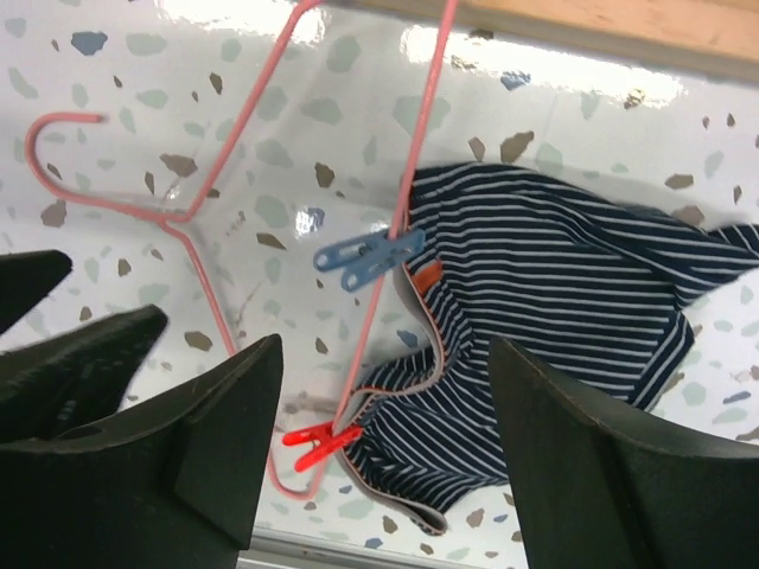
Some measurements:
1. Would a 2 inches advance of the TCP along its approach vector fall short of the underwear?
A. No
B. Yes
B
2. Estimate the distance from the fingertips to the blue clip at (368, 255).
A. 2.9 inches
B. 4.3 inches
C. 6.4 inches
D. 2.0 inches
A
3. Quick one: is the underwear leftward of the tool tip?
A. No
B. Yes
A
4. 3 inches forward along the gripper axis — would that still leave it short of the red clip at (320, 433)?
A. Yes
B. No
B
5. Could you tell me how far to the left or right the red clip at (320, 433) is from the fingers?
A. right 1.7 inches
B. left 1.7 inches
B
